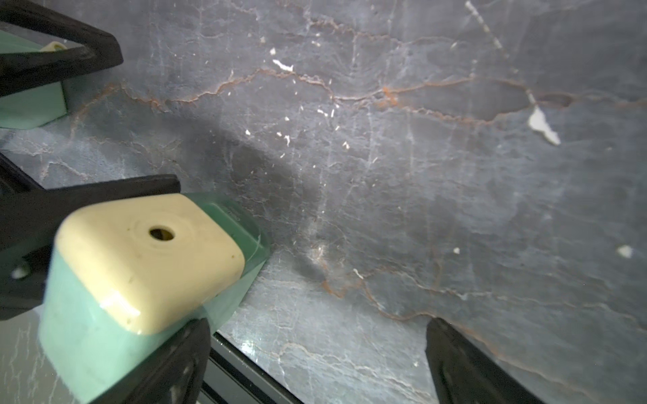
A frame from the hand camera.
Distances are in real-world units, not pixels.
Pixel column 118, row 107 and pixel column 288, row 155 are 6.0 inches apart.
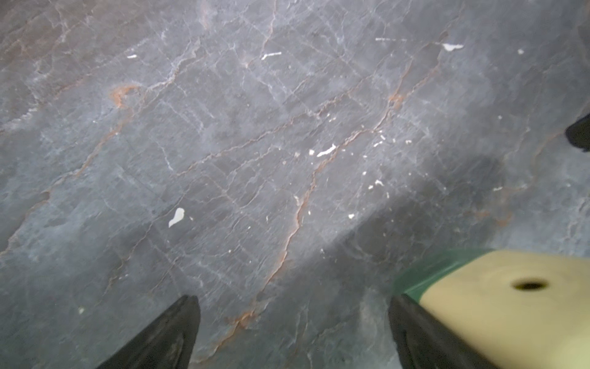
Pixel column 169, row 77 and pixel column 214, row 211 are 3.5 inches apart.
